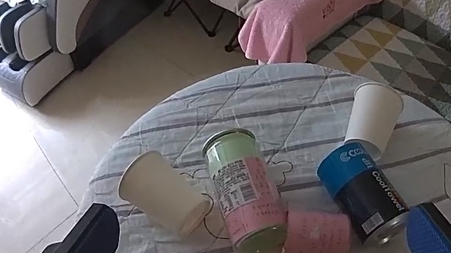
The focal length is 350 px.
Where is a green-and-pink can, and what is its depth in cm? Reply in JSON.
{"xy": [254, 209], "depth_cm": 32.9}
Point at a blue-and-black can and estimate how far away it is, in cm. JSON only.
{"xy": [351, 176], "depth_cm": 36.1}
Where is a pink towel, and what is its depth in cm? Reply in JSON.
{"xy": [307, 10], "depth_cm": 100.4}
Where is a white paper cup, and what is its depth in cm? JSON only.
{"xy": [150, 183], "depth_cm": 35.3}
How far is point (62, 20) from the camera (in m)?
1.392
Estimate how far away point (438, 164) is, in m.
0.426
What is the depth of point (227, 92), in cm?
52.6
